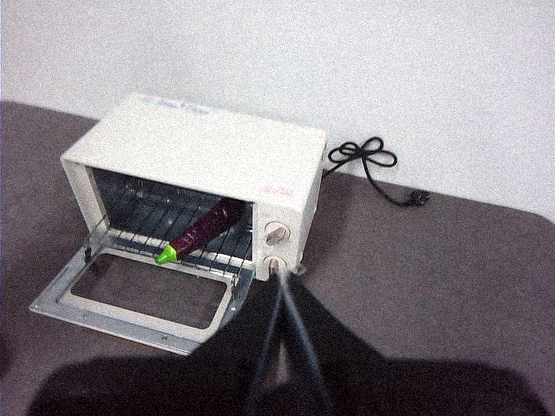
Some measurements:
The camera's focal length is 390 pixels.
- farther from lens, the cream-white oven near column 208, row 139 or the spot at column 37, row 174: The spot at column 37, row 174.
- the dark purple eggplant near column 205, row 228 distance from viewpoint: 597 millimetres.
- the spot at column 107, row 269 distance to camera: 663 millimetres.
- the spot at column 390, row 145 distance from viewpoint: 842 millimetres.
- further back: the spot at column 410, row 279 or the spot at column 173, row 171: The spot at column 410, row 279.
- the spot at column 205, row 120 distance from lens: 653 millimetres.
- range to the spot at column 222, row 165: 570 millimetres.
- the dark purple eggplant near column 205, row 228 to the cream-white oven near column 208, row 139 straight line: 141 millimetres.
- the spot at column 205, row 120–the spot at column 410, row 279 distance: 455 millimetres.
